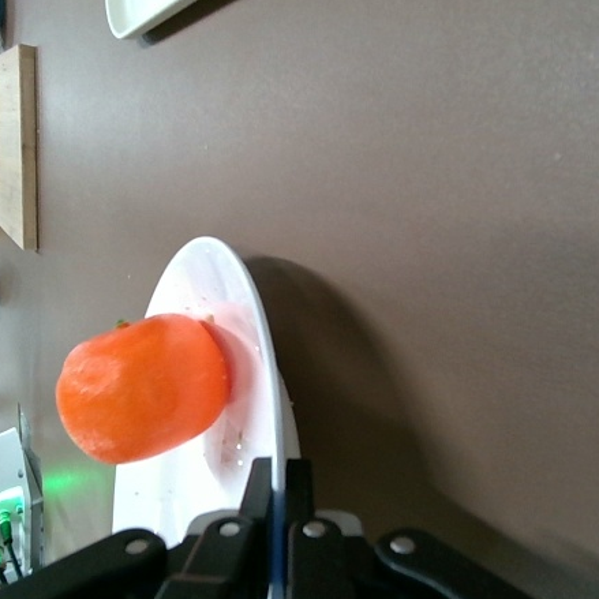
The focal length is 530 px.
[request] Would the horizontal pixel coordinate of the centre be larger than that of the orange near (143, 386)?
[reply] Yes
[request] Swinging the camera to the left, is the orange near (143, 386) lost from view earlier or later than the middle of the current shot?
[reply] Later
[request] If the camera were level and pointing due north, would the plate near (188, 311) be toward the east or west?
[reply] West
